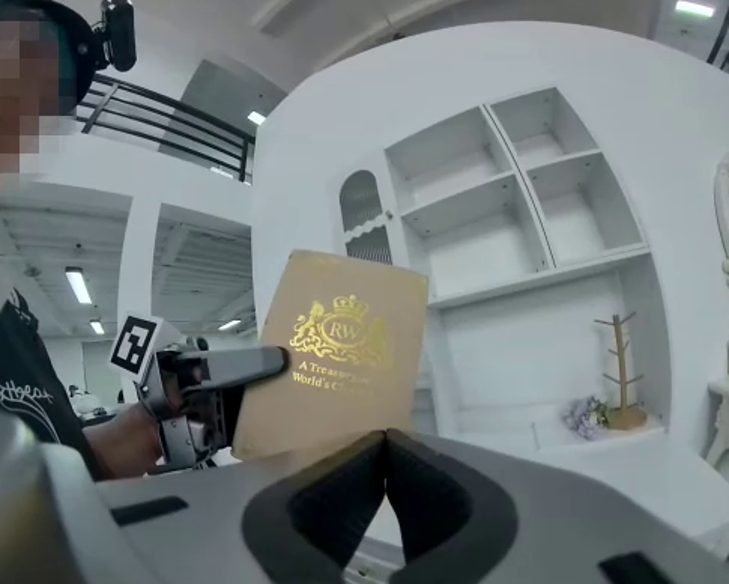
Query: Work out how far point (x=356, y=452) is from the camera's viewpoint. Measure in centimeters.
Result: Around 8.1 cm.
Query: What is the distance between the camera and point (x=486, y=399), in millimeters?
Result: Around 727 mm.
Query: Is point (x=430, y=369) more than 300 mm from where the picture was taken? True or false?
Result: True.
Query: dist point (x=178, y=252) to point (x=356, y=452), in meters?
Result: Around 2.804 m.
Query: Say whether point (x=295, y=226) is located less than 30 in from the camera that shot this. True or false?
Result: False.
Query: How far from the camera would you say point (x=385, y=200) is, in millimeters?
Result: Around 793 mm.
